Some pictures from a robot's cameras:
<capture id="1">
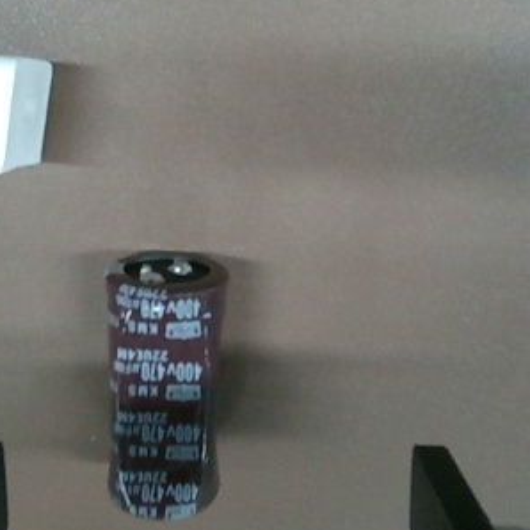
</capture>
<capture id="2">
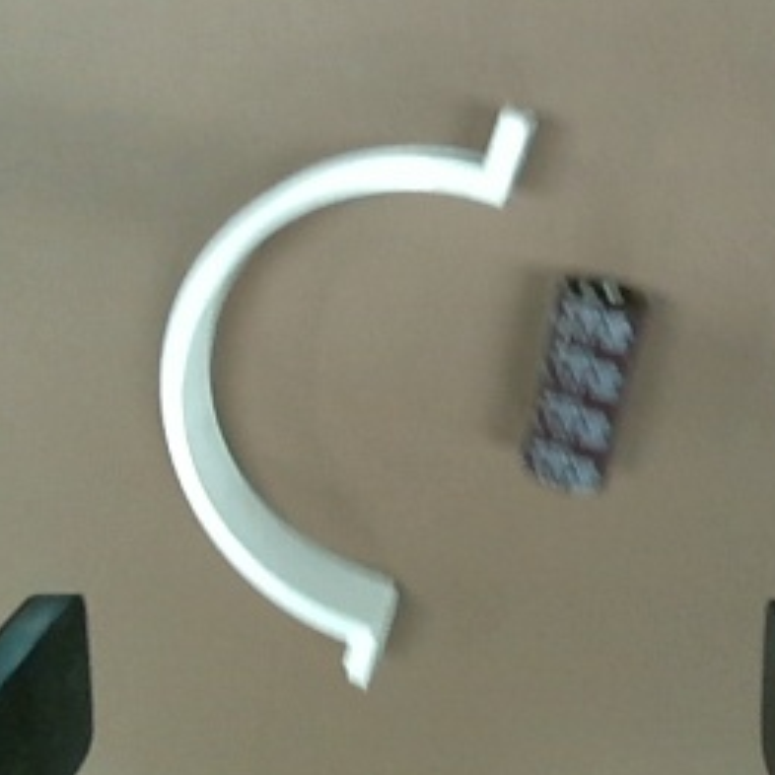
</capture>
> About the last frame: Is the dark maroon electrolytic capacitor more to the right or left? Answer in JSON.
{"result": "right"}
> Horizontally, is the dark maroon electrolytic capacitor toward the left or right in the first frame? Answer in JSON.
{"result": "left"}
